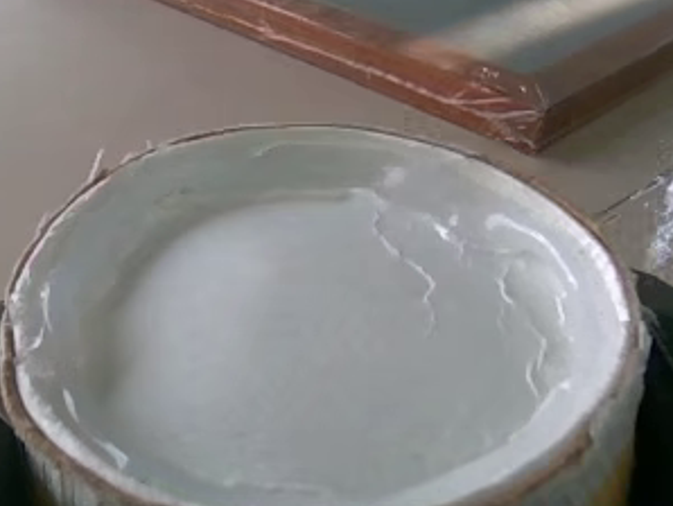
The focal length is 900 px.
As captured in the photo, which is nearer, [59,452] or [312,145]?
[59,452]

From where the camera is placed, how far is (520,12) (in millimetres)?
351

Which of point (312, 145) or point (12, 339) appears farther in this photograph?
point (312, 145)

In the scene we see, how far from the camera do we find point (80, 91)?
309 mm

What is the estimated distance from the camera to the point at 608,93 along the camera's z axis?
0.317 meters

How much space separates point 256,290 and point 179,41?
0.293 m

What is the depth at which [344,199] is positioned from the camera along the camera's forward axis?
0.293ft

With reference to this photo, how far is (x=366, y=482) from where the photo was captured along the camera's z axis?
0.205 feet

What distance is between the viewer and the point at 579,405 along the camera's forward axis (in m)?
0.069

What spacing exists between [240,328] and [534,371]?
2.4 centimetres

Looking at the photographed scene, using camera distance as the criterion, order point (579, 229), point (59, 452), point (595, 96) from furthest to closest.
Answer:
point (595, 96) → point (579, 229) → point (59, 452)

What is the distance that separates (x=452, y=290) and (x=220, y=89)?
0.251 metres

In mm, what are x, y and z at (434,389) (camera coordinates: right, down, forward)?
(7, 11, 71)

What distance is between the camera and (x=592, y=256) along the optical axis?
82 mm

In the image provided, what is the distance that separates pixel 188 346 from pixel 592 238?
0.037 metres

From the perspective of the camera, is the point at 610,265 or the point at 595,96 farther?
the point at 595,96

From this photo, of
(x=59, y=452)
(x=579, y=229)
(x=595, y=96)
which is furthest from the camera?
(x=595, y=96)

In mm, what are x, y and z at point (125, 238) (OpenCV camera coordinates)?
(-20, -1, 83)

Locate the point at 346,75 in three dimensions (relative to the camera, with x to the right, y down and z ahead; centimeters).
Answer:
(0.3, -6.4, 32.8)

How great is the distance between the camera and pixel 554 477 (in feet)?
0.208

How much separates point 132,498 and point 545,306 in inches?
1.52

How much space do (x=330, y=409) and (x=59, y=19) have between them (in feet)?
1.120

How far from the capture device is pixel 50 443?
2.49 inches
